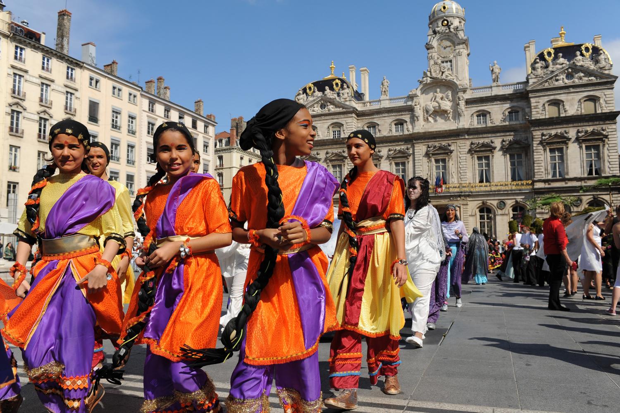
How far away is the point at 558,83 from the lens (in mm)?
39625

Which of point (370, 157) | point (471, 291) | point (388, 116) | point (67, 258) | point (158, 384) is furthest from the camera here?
point (388, 116)

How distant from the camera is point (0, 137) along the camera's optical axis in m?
31.6

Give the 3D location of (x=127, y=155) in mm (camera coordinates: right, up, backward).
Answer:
(-15592, 4371, -40375)

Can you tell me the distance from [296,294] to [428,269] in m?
3.87

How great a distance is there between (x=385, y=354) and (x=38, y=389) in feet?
8.33

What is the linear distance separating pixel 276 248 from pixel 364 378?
2628 millimetres

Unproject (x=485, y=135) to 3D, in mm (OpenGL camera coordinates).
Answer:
(15735, 6320, -42281)

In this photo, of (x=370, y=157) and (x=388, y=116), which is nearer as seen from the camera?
(x=370, y=157)

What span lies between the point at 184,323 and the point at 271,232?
0.69 meters

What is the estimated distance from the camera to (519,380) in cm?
421

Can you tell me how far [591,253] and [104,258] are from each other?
411 inches

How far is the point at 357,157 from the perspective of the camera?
4.13 metres

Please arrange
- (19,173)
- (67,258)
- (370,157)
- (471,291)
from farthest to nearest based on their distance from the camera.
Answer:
(19,173)
(471,291)
(370,157)
(67,258)

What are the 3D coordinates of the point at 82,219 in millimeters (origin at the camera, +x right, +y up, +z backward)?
(-1537, -88, -3180)

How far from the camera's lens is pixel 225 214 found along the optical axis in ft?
9.21

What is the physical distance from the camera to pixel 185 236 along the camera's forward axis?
106 inches

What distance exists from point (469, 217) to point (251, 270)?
1627 inches

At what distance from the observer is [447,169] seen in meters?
43.3

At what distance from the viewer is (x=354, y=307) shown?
12.7 ft

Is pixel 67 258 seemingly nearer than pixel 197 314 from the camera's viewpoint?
No

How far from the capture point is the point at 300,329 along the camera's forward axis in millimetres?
2506
